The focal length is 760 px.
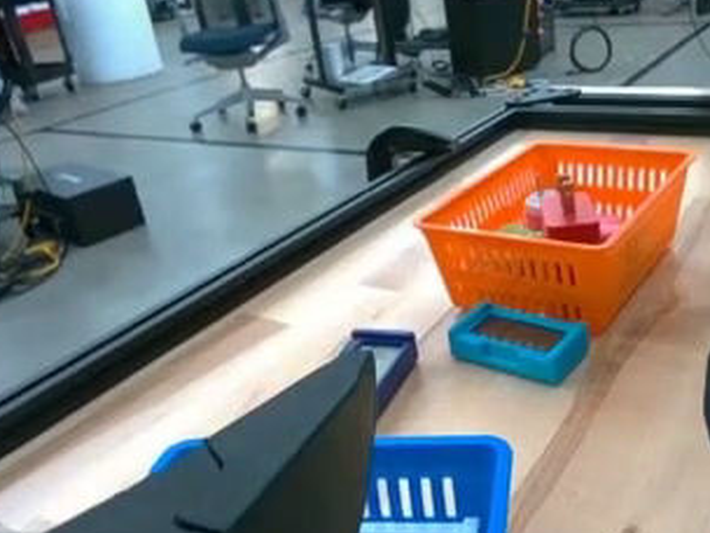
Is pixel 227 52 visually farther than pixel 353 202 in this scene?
Yes

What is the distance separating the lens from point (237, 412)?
381 millimetres

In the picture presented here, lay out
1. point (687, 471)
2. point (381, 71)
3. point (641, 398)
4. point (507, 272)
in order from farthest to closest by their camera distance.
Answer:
point (381, 71) > point (507, 272) > point (641, 398) > point (687, 471)

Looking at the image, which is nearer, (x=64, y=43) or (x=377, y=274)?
(x=377, y=274)

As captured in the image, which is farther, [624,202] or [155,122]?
[155,122]

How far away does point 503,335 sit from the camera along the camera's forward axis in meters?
0.378

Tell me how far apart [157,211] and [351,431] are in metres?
3.490

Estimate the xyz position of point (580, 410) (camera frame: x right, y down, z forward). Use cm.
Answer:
(10.0, 6.4, 32.7)

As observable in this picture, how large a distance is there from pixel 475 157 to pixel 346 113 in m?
3.941

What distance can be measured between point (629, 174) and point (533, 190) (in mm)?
64

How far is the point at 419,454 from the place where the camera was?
239mm

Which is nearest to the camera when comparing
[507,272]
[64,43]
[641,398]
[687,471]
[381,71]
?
[687,471]

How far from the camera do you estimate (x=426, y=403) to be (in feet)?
1.172

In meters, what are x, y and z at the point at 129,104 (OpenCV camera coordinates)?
(-1.500, -1.109, 5.422)

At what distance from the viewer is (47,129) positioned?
5142 mm

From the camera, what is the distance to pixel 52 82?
20.338ft

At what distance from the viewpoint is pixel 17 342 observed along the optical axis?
252.9 cm

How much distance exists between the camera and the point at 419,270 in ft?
1.612

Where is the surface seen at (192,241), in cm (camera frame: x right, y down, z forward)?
(-60.9, -9.7, 306.5)

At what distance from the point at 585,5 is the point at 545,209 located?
5.282 m

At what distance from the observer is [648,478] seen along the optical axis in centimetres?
28.1

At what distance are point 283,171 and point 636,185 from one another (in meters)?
3.303
